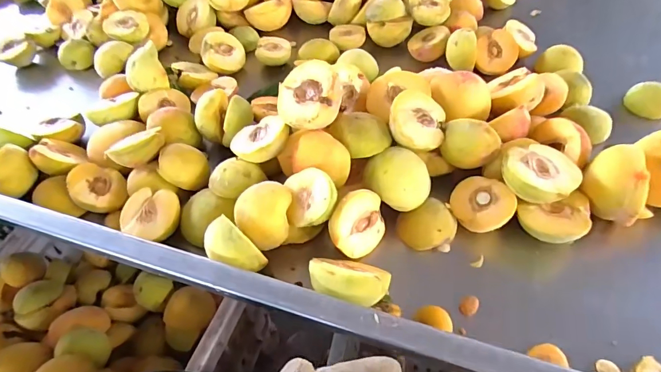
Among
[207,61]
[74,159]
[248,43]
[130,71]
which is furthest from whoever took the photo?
[248,43]

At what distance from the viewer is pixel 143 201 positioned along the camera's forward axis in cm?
40.3

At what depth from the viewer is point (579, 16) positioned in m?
0.686

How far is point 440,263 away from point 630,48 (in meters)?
0.486

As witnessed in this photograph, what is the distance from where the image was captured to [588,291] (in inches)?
14.04

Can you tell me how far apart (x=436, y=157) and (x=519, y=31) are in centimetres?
29.0

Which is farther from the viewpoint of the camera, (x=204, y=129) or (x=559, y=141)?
(x=204, y=129)

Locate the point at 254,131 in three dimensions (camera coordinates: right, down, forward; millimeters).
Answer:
(-80, -57, 427)

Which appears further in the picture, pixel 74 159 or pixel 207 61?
pixel 207 61

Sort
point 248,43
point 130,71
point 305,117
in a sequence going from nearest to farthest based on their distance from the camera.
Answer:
1. point 305,117
2. point 130,71
3. point 248,43

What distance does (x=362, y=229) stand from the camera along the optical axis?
1.215 feet

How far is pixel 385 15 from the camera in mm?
604

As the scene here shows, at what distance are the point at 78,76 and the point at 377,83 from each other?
49.3 centimetres

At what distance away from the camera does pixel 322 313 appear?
0.300 meters

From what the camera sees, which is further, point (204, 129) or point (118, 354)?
point (118, 354)

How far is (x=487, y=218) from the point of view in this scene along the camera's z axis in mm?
381

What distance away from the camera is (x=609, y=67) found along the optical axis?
0.585m

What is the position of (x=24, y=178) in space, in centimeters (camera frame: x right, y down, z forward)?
(-33.2, -0.8, 44.1)

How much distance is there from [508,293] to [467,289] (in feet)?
0.121

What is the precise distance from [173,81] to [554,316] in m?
0.524

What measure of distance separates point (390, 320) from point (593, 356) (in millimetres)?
173

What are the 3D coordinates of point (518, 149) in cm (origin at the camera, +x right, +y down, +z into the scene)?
(17.9, -3.5, 39.0)

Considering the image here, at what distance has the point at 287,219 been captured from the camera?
1.198 feet
